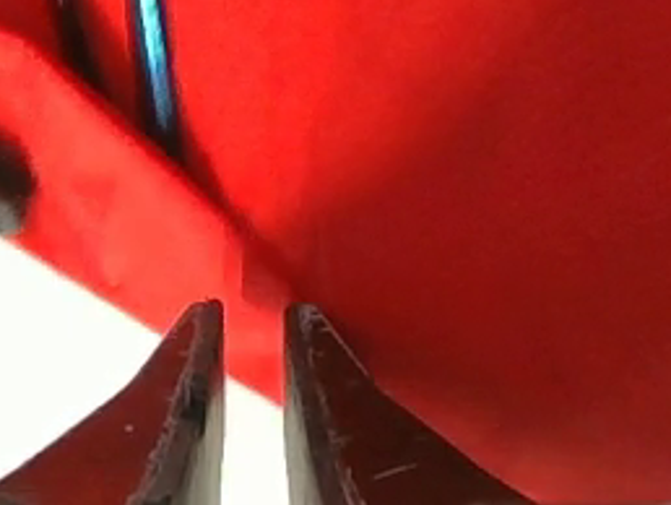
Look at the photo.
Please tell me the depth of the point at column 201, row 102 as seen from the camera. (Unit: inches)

5.6 inches.

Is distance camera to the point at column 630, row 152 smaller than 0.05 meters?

No.

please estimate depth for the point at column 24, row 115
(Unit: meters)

0.172 meters.

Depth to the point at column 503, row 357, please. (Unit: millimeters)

123 millimeters.

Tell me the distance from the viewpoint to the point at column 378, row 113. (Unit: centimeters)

11.8 centimeters.

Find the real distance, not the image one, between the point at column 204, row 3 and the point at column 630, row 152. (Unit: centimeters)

6.1 centimeters.

